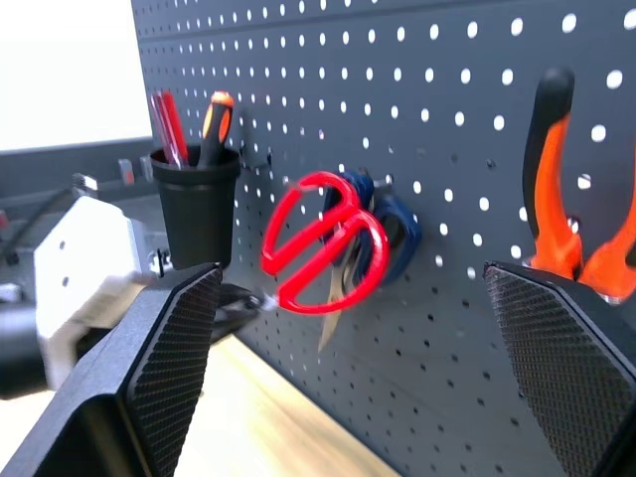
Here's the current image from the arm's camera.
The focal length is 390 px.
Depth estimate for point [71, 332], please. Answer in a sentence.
Along the camera's viewing axis, point [71, 332] is 17.6 cm out.

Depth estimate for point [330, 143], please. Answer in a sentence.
Along the camera's viewing axis, point [330, 143] is 30.8 cm out.

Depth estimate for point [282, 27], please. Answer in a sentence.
Along the camera's viewing axis, point [282, 27] is 31.0 cm out.

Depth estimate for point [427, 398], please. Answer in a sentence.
Along the camera's viewing axis, point [427, 398] is 30.5 cm out.

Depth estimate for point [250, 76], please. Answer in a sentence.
Along the camera's viewing axis, point [250, 76] is 36.2 cm out.

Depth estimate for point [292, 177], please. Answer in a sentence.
Along the camera's viewing axis, point [292, 177] is 35.8 cm out.

